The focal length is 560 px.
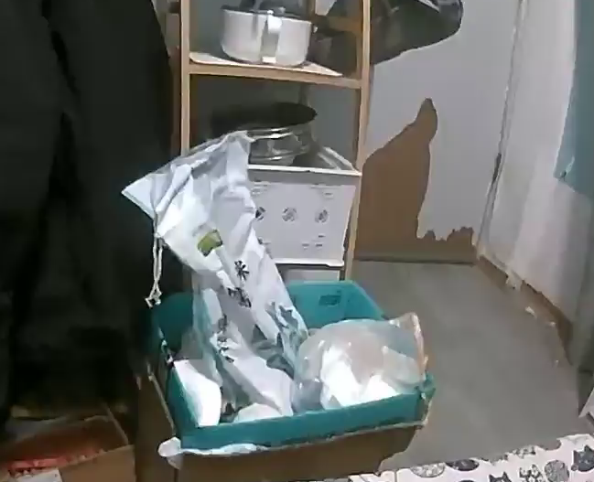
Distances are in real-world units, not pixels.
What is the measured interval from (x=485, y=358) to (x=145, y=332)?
1.15 meters

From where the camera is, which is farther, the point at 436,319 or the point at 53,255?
the point at 436,319

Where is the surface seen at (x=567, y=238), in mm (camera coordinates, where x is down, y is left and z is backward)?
(-56, -963, -1819)

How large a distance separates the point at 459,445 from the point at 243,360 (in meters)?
0.74

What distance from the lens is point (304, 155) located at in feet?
3.31

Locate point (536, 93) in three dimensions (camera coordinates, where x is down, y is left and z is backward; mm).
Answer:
(-547, -885, -1849)

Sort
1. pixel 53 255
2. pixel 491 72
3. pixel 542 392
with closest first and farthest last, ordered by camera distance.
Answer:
pixel 53 255 → pixel 542 392 → pixel 491 72

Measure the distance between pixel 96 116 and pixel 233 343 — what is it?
0.32m

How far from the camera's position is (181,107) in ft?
2.66

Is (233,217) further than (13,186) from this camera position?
Yes

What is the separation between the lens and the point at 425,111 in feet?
6.07

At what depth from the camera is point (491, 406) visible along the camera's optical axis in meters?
1.35

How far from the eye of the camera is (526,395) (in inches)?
56.34

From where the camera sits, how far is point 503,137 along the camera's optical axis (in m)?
1.99

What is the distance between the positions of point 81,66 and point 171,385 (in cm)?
39.7

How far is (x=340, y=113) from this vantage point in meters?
1.23

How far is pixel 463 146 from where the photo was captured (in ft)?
6.40

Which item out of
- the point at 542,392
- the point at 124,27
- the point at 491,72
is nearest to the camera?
the point at 124,27

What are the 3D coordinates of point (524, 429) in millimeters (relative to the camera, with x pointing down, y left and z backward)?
(427, -604, -1292)

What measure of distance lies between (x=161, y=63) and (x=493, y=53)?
56.44 inches

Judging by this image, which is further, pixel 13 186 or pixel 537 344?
pixel 537 344

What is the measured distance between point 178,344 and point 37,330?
7.89 inches

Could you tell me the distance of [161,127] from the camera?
774 millimetres
